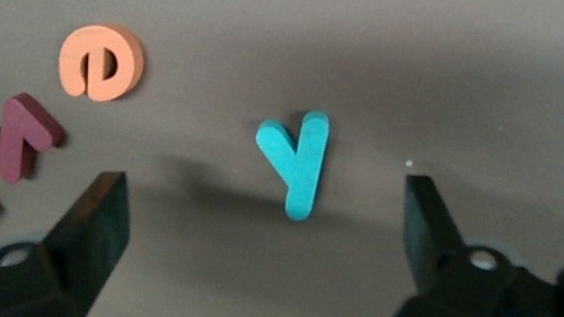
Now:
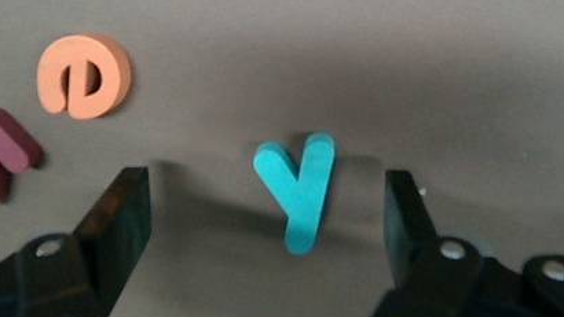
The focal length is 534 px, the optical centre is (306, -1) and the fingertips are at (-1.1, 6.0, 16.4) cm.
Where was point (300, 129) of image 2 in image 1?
[298, 108]
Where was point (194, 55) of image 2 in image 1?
[201, 42]
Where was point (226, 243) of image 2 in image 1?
[231, 212]
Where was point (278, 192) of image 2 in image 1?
[278, 165]
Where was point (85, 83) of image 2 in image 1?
[103, 68]
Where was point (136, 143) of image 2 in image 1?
[149, 123]
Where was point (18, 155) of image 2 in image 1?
[43, 135]
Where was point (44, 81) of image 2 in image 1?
[65, 67]
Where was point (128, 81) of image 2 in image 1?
[141, 67]
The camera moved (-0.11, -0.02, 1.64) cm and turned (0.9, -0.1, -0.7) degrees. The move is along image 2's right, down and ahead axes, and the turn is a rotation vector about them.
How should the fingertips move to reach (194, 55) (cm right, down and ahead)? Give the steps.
In image 1: (201, 42)
Lens distortion: small
With the camera's turn undone = (201, 42) rotated by (-0.9, 0.1, 0.7) degrees = (201, 49)
Shift in x = 201 - 194 = 7 px, too small to triangulate
Estimated depth ≈ 16.1 cm
Right of the camera = (x - centre x) × depth / focal length = (194 - 306) × 16.1 / 534 = -3.4 cm
Down from the camera = (y - centre y) × depth / focal length = (55 - (-1)) × 16.1 / 534 = 1.7 cm
From the fingertips = (right, down, depth) - fingertips = (-3.4, 1.7, 16.1) - (-1.1, 6.0, 16.4) = (-2.3, -4.3, -0.3) cm
Between the fingers? no
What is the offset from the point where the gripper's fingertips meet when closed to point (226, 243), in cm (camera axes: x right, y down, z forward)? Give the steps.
In image 1: (231, 212)
Lens distortion: small
With the camera's turn undone = (231, 212) rotated by (-0.9, 0.1, 0.7) degrees = (229, 221)
Shift in y = 221 - 243 = -22 px
Pixels from centre = 221 - (-1) = 222 px
Depth = (focal length × move down - pixels from centre × move ahead) / shift = (534 × (-0.02) - 222 × 1.64) / (-22) = (-10.68 - 364.08) / (-22) = -374.76 / (-22) = 17.0 cm
Right of the camera = (x - centre x) × depth / focal length = (226 - 306) × 17.0 / 534 = -2.5 cm
Down from the camera = (y - centre y) × depth / focal length = (243 - (-1)) × 17.0 / 534 = 7.8 cm
From the fingertips = (right, down, depth) - fingertips = (-2.5, 7.8, 17.0) - (-1.1, 6.0, 16.4) = (-1.4, 1.8, 0.6) cm
Between the fingers? no
